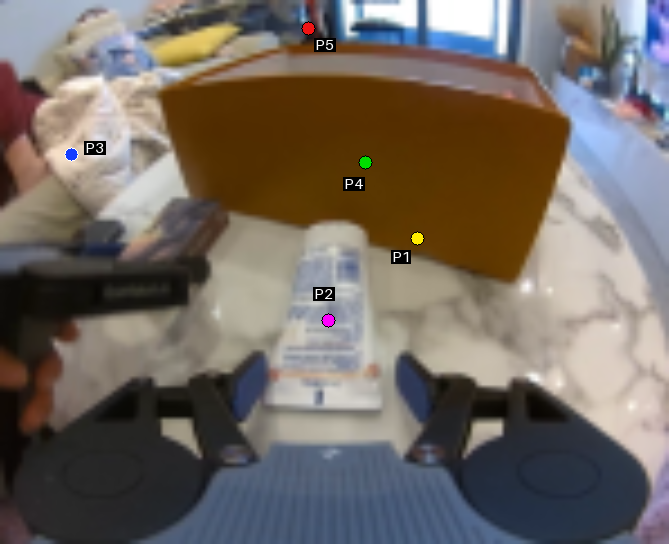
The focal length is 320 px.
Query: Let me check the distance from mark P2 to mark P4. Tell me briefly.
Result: The estimated distance from mark P4 to mark P2 is 95 millimetres.
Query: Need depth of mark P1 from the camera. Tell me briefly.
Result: The distance from the camera to mark P1 is 212 millimetres.
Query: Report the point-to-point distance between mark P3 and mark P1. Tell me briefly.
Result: The distance separating mark P3 and mark P1 is roughly 840 millimetres.
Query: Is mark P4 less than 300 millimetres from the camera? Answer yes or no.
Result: yes
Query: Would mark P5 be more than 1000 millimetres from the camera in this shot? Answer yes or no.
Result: yes
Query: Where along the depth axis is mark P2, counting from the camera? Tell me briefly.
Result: Measured from the camera, mark P2 is 168 millimetres away.
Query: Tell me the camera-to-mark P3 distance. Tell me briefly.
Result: The camera sees mark P3 at a depth of 577 millimetres.
